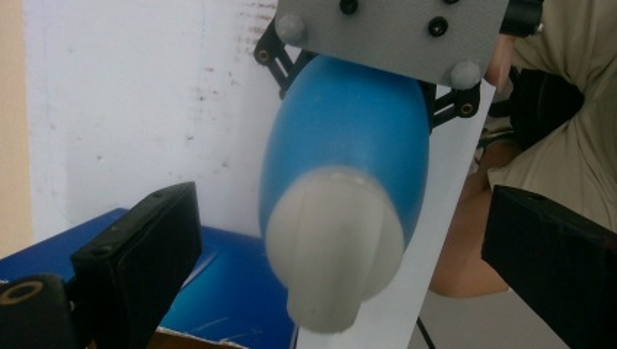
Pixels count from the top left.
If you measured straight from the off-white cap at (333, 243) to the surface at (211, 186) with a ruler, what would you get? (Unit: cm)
Around 32.0 cm, point to point.

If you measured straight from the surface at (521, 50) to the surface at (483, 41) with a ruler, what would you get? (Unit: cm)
Around 51.9 cm, point to point.

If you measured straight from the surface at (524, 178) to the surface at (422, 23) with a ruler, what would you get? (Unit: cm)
Around 48.8 cm, point to point.

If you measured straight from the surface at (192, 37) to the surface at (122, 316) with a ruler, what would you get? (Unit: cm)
Around 32.7 cm, point to point.

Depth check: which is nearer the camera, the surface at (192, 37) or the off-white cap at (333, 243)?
That would be the off-white cap at (333, 243).

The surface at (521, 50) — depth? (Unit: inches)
It's about 19.1 in away.

